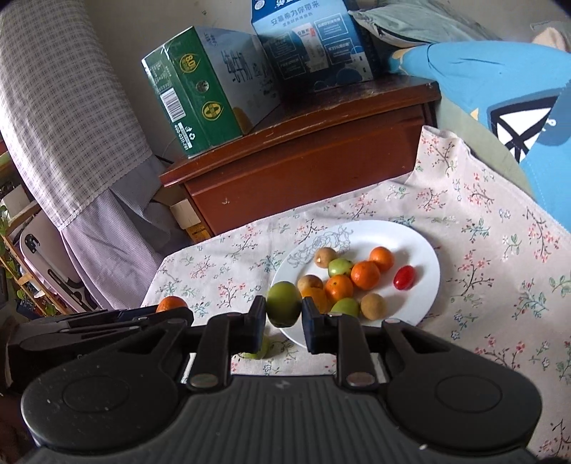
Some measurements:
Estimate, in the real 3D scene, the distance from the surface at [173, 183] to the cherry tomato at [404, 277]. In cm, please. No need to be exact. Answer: 40 cm
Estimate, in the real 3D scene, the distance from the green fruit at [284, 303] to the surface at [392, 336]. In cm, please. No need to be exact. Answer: 7 cm
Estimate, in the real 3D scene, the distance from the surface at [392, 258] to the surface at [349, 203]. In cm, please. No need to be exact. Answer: 17 cm
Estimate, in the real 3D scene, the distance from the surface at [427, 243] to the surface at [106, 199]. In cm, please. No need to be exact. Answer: 67 cm
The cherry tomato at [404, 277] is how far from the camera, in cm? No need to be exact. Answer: 26 cm
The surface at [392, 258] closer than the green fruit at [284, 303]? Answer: no
